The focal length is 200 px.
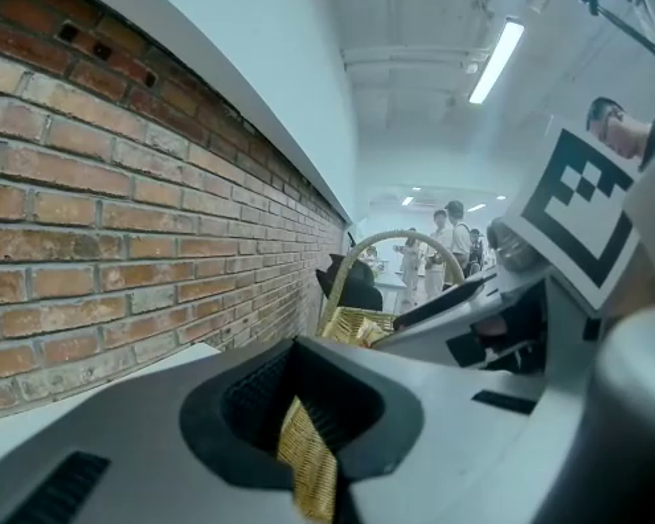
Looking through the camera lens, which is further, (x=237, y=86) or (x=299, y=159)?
(x=299, y=159)

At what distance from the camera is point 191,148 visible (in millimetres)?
365

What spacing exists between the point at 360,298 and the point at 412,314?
86.5 cm

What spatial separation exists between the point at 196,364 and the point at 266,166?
2.635ft

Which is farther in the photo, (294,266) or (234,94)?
(294,266)

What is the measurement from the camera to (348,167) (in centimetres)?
202.8

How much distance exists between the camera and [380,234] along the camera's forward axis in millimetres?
223

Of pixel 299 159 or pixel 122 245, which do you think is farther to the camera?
pixel 299 159

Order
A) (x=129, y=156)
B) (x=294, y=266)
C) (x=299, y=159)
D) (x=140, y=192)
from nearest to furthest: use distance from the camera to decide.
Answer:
(x=129, y=156) < (x=140, y=192) < (x=299, y=159) < (x=294, y=266)

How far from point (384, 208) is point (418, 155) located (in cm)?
115.7

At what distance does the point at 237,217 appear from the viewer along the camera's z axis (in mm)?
595

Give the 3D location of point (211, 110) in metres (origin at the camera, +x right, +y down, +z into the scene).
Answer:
(-0.299, -0.406, 0.386)

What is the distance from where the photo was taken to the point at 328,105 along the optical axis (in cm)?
102.4

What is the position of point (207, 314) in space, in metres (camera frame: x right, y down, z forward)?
(-0.344, 0.161, 0.513)

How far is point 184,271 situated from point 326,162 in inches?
38.60

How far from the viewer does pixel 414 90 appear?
2.026m

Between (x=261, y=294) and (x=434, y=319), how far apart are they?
31.08 inches

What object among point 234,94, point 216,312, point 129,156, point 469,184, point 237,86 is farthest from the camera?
point 469,184

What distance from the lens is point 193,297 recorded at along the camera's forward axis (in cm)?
45.6

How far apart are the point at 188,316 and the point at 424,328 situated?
53.9cm

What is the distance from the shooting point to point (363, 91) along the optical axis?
7.072 ft

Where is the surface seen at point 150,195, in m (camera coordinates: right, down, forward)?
(-0.354, -0.130, 0.292)

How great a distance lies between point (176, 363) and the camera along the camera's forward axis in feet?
1.232
